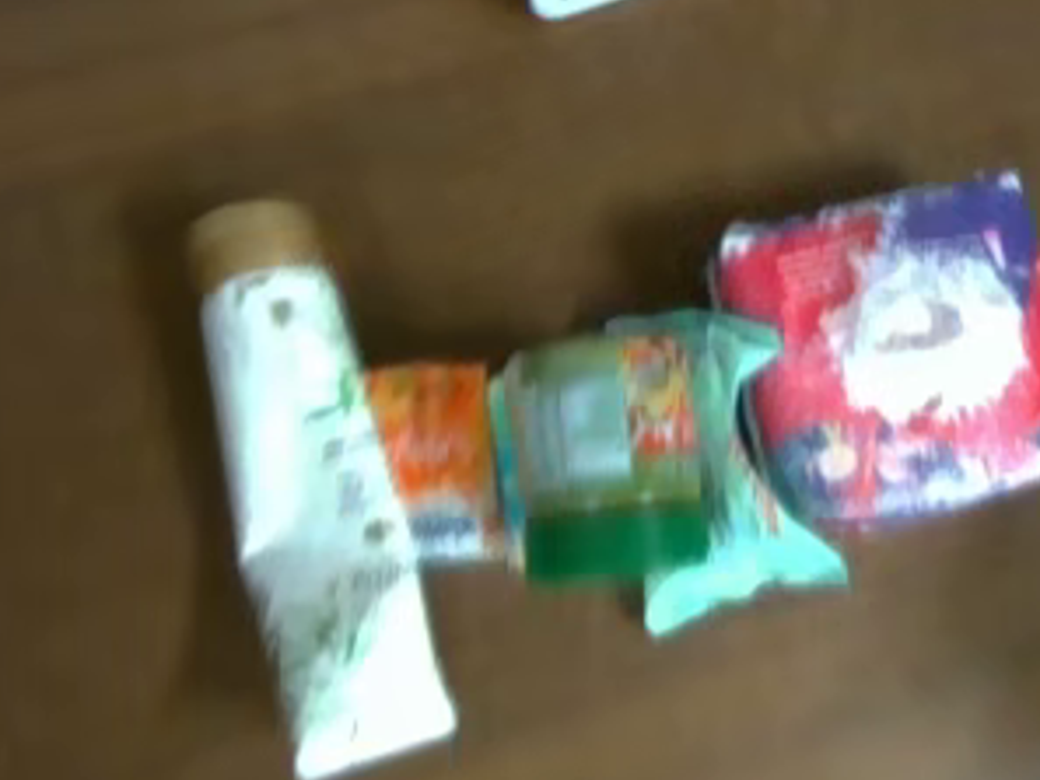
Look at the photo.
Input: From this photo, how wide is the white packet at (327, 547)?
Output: 60mm.
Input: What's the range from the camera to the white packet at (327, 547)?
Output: 415mm.
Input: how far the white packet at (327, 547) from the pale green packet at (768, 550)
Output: 164mm.
